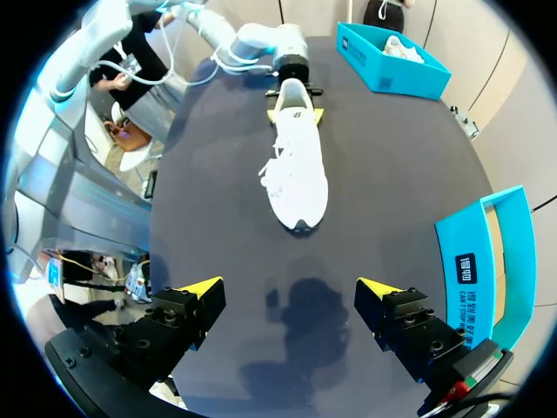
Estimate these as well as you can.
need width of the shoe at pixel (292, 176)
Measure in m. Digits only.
0.087
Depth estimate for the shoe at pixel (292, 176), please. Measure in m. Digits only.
0.276
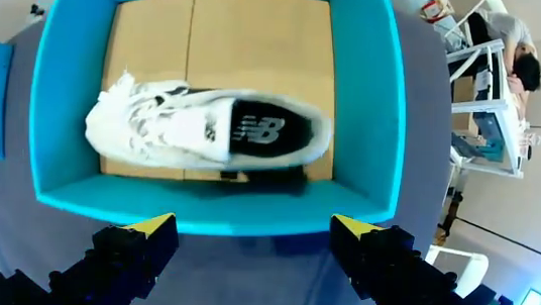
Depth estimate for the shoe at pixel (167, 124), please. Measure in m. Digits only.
0.184
